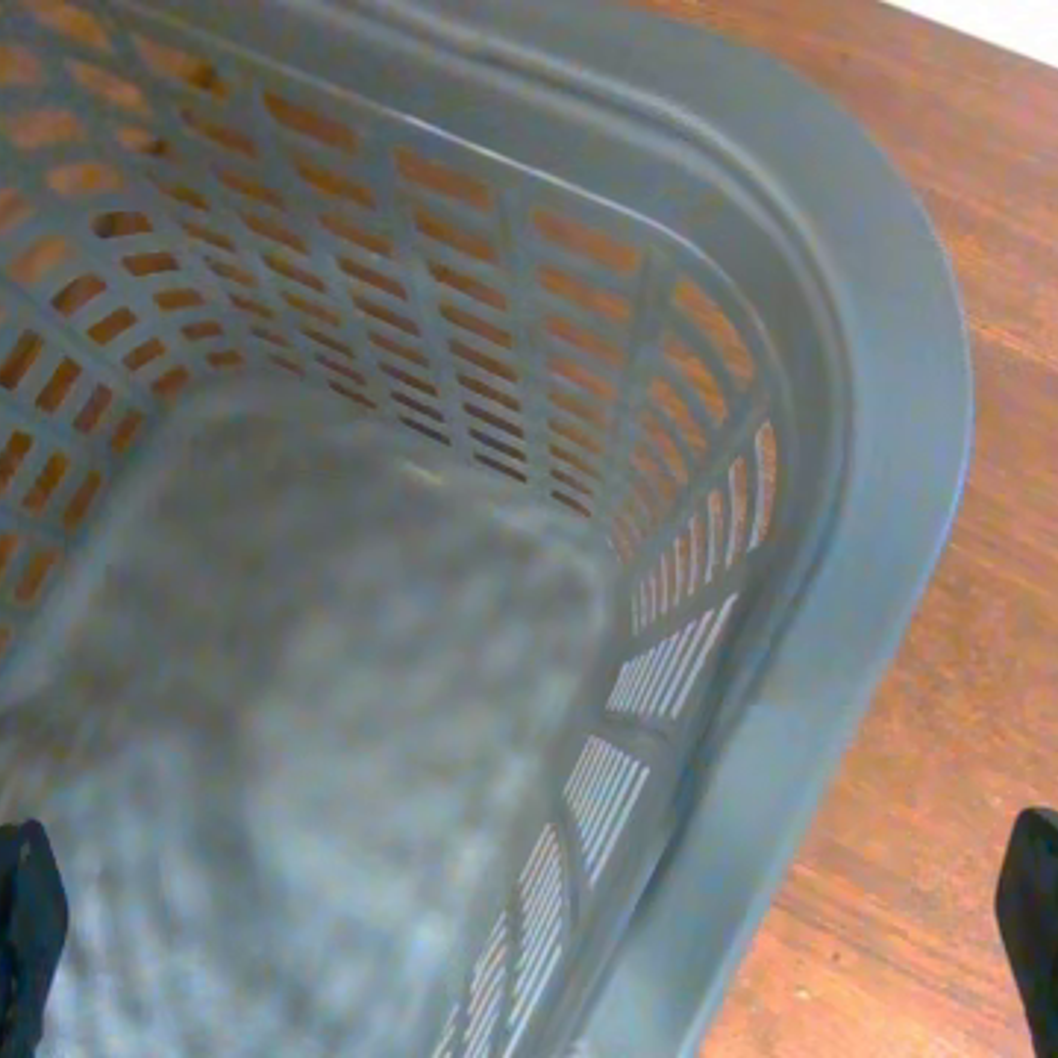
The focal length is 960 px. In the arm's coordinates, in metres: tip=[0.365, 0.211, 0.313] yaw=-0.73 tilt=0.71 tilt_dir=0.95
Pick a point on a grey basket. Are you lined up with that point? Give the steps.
Grey basket: pixel (886, 442)
Going straight down, the gripper lands at: (600, 795)
Offset right in the picture ~ 0.049 m
Offset up in the picture ~ 0.057 m
Picture right, in the arm's axes = (cos(yaw), sin(yaw)) = (cos(-0.73), sin(-0.73)) = (0.745, -0.667)
Picture up, in the arm's axes = (-sin(yaw), cos(yaw)) = (0.667, 0.745)
Move = offset right * picture right + offset up * picture up = 0.049 * (0.745, -0.667) + 0.057 * (0.667, 0.745) = (0.075, 0.010) m
Target = tip + move = (0.365, 0.211) + (0.075, 0.010) = (0.440, 0.221) m
Distance to move = sqrt(0.075**2 + 0.010**2) = 0.076 m
Lined up (within 0.02 m)? 0.076 >= 0.02, so no
